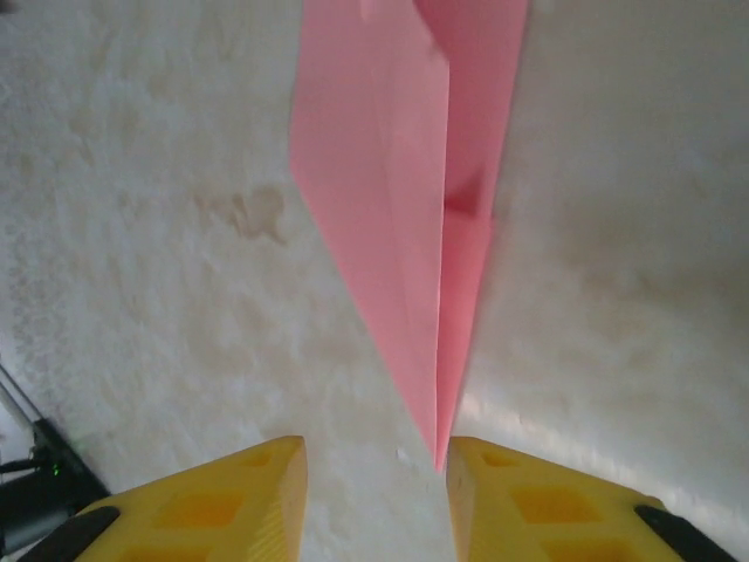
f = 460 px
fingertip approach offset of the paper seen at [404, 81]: 0.11 m
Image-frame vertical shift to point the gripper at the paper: up
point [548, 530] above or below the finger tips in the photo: below
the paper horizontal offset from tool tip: 0.01 m right
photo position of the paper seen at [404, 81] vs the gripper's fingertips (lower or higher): higher
